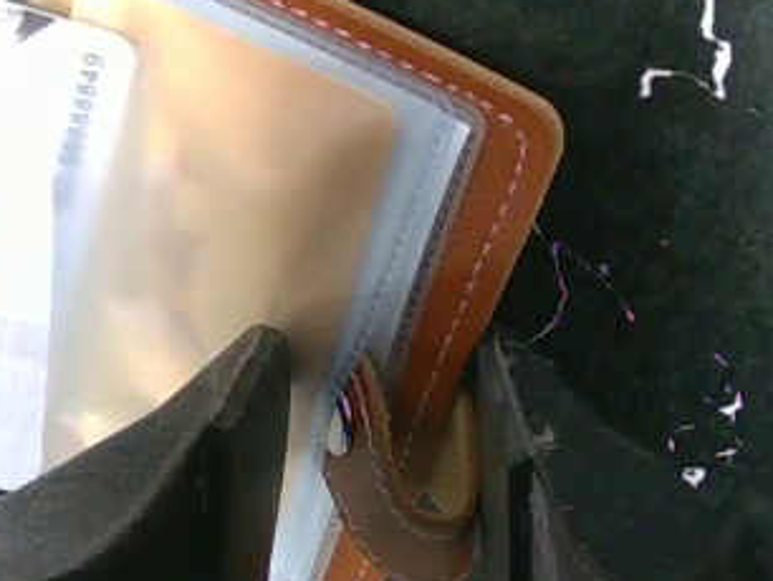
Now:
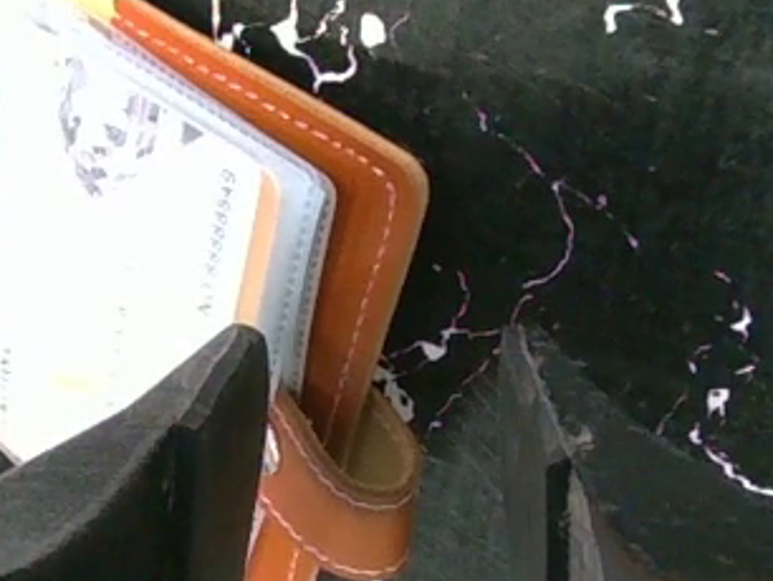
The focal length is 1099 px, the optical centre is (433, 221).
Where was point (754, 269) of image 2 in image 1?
[754, 355]
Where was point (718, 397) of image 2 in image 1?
[693, 476]
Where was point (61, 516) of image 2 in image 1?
on the gripper
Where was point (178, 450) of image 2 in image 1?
on the gripper
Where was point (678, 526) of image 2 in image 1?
on the gripper
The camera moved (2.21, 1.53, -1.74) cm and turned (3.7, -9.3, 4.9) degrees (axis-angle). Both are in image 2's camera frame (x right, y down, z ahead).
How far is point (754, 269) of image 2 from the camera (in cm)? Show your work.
Same point in image 1: (754, 355)
Lens distortion: small
Without the rotation = (754, 355) rotated by (-3.7, 9.3, -4.9) degrees = (978, 401)
Shift in x = 978 - 754 = 224 px
Pixels from centre = 978 - 433 = 545 px
Depth = (focal length * move right - pixels from centre * move ahead) / shift = (1099 * 2.21 - 545 * (-1.74)) / 224 = (2428.79 - (-948.3)) / 224 = 3377.09 / 224 = 15.1 cm
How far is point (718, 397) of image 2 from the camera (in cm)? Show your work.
Same point in image 1: (693, 476)
Lens distortion: small
Without the rotation = (693, 476) rotated by (-3.7, 9.3, -4.9) degrees = (923, 536)
Shift in x = 923 - 718 = 205 px
Pixels from centre = 923 - 433 = 490 px
Depth = (focal length * move right - pixels from centre * move ahead) / shift = (1099 * 2.21 - 490 * (-1.74)) / 205 = (2428.79 - (-852.6)) / 205 = 3281.39 / 205 = 16.0 cm
